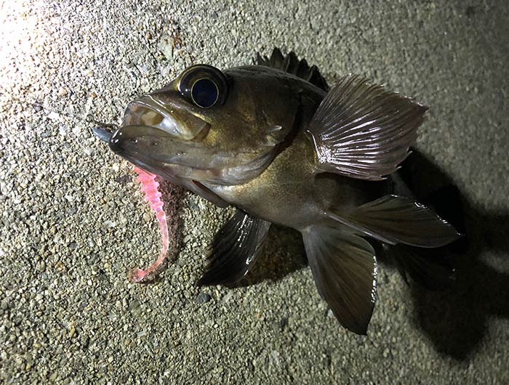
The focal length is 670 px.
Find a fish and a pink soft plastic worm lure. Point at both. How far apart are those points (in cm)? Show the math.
Fish: pixel (289, 168), depth ≈ 21.6 cm
Pink soft plastic worm lure: pixel (160, 216), depth ≈ 24.7 cm
Gap in the image plane ≈ 4.9 cm
Depth gap = 24.7 - 21.6 = 3.1 cm
Straight-line distance = sqrt(gap in the image plane^2 + depth gap^2) = sqrt(4.9^2 + 3.1^2) = 5.8 cm
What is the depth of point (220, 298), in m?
0.256
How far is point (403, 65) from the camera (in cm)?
30.1
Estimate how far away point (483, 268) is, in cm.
29.8
